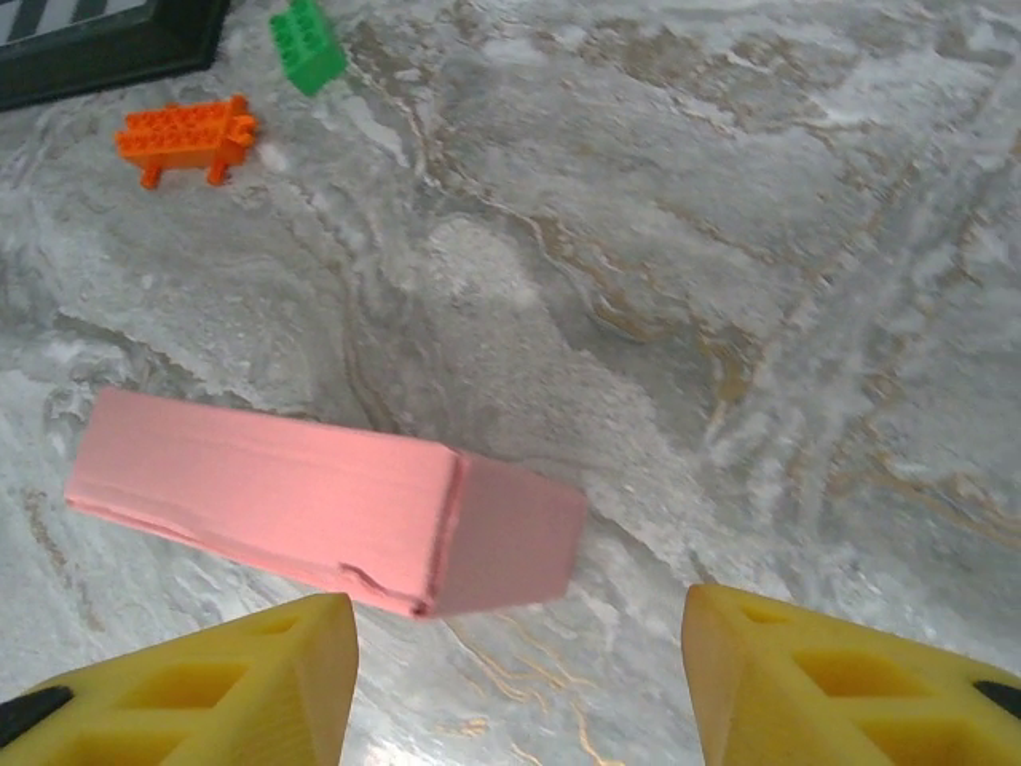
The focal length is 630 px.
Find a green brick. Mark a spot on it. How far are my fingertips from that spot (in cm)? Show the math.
Where the fingertips would meet: pixel (519, 619), depth ~ 9.3 cm
Green brick: pixel (313, 59), depth ~ 35.1 cm
Forward = object depth - fingertip depth = 35.1 - 9.3 = 25.8 cm
Right of the fingertips ~ -11.4 cm
Down from the fingertips ~ -21.9 cm
Straight-line distance = sqrt(forward**2 + right**2 + down**2) = sqrt(25.8**2 + (-11.4)**2 + (-21.9)**2) = 35.7 cm
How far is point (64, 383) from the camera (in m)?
0.401
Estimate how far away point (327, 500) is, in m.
0.166
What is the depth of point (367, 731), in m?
0.259
